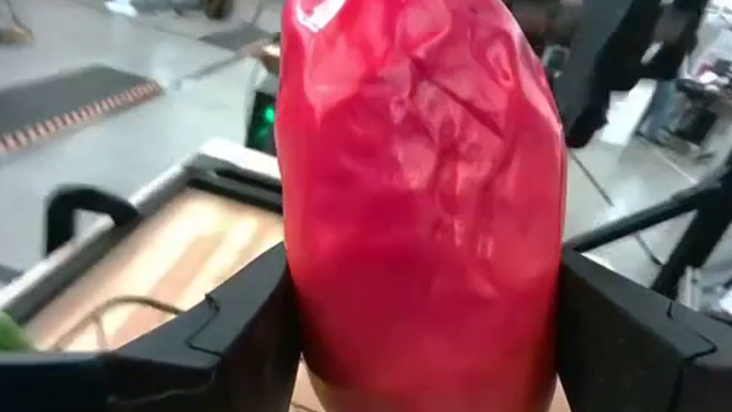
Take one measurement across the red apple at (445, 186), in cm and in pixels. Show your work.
Actual size ≈ 5.3 cm
Opposite edges: (283, 186), (565, 186)
Apparent size = 565 − 283 = 282 px
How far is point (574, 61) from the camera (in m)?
0.261
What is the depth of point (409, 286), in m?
0.079
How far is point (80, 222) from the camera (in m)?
0.543
